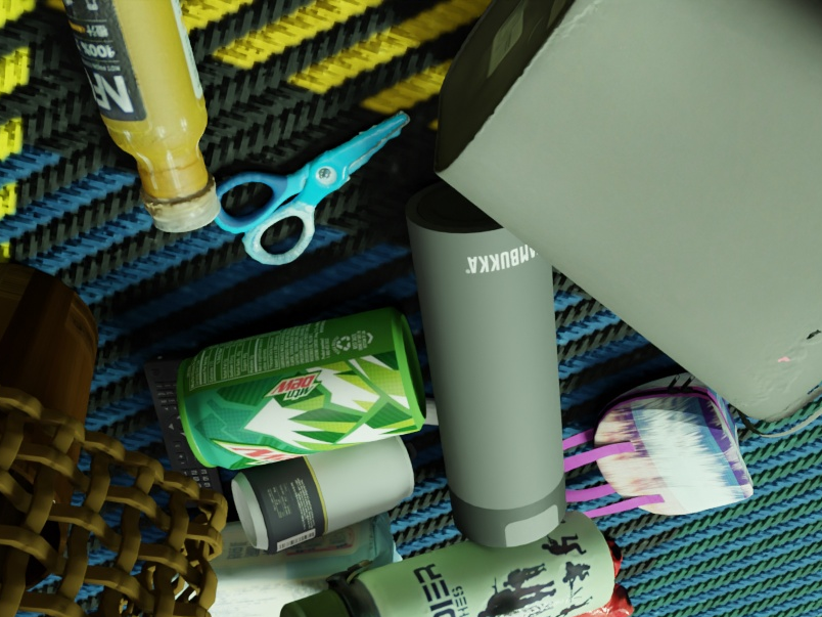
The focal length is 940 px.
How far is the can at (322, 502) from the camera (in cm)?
65.9
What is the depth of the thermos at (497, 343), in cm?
60.4
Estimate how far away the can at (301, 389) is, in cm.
60.9
